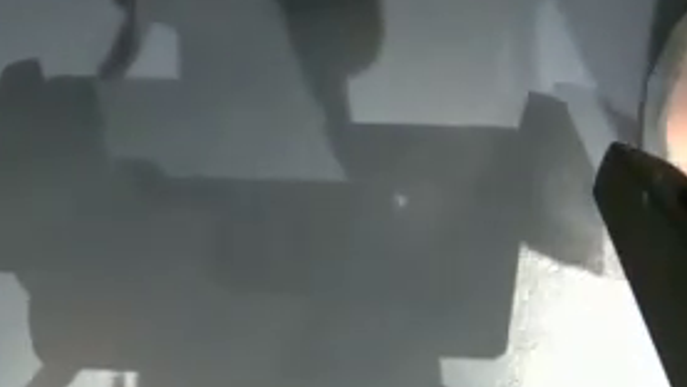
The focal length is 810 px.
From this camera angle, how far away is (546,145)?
0.541ft

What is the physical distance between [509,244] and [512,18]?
4.4 cm

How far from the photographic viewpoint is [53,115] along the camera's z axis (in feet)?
0.52

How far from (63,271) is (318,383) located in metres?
0.06

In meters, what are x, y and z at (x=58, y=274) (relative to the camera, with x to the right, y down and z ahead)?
(-0.058, 0.016, 0.160)

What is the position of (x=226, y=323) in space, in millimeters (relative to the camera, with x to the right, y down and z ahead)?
(-23, 26, 162)

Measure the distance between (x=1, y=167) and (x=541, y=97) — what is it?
4.25 inches

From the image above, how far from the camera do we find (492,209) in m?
0.17

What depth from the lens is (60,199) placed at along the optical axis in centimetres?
16.0

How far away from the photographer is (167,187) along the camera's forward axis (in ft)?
0.53

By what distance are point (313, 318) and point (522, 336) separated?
40 millimetres

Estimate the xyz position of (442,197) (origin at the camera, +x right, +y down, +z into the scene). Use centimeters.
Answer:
(1.9, 0.1, 16.4)

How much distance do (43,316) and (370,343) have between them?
0.217 ft

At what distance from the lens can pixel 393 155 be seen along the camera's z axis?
163 mm

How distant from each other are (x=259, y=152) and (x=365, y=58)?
1.09 inches

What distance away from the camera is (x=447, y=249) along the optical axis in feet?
0.54

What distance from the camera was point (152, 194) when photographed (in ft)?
0.53

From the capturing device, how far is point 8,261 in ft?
0.52
